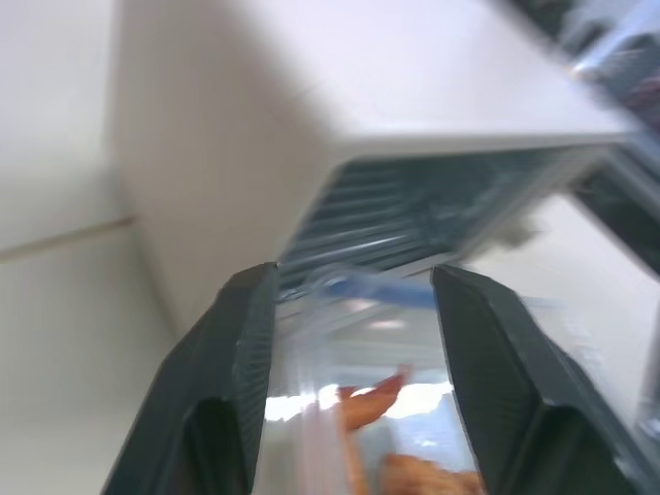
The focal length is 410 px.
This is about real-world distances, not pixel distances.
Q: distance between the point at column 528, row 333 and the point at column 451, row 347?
2.2 centimetres
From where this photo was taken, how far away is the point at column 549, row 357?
6.3 centimetres
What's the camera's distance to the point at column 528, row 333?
6.7 centimetres
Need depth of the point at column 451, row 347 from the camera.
8.7 centimetres
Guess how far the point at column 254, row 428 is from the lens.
7.0 centimetres
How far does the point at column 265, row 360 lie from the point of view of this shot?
8.0 centimetres
